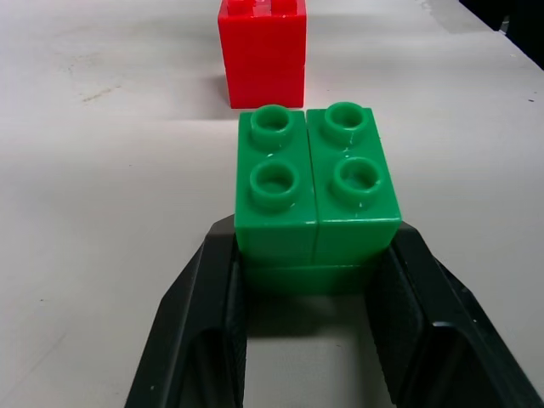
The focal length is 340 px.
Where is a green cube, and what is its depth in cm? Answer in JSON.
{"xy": [358, 207], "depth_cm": 6.7}
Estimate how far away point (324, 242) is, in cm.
7.2
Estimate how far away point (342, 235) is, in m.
0.069
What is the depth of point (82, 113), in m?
0.139
